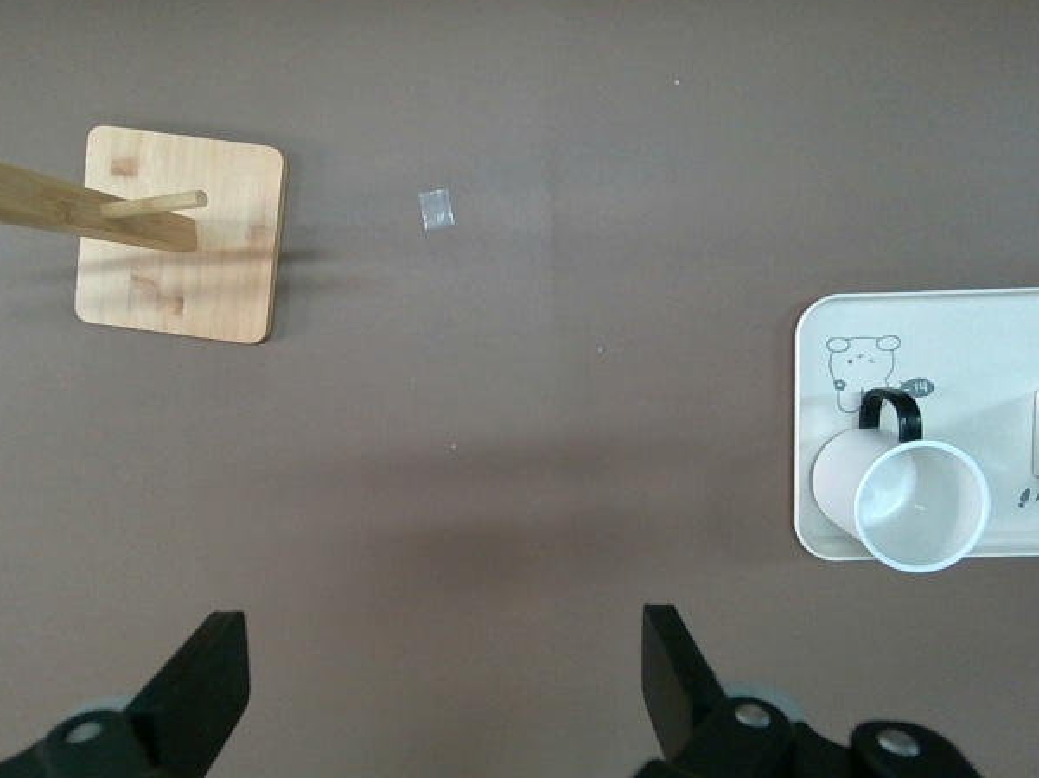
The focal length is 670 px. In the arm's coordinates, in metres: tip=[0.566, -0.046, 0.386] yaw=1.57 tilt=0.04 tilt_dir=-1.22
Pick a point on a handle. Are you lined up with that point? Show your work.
Handle: pixel (910, 424)
Spot straight below the gripper: (498, 397)
Gap right in the picture: about 0.297 m
Gap up in the picture: about -0.013 m
Picture right, in the arm's axes = (cos(yaw), sin(yaw)) = (cos(1.57), sin(1.57)) = (0.001, 1.000)
Picture up, in the arm's axes = (-sin(yaw), cos(yaw)) = (-1.000, 0.001)
Move = gap right * picture right + gap up * picture up = 0.297 * (0.001, 1.000) + (-0.013) * (-1.000, 0.001) = (0.013, 0.297) m
Target = tip + move = (0.566, -0.046) + (0.013, 0.297) = (0.579, 0.251) m
Distance to move = sqrt(0.013^2 + 0.297^2) = 0.297 m
Lined up (within 0.02 m)? 0.297 >= 0.02, so no
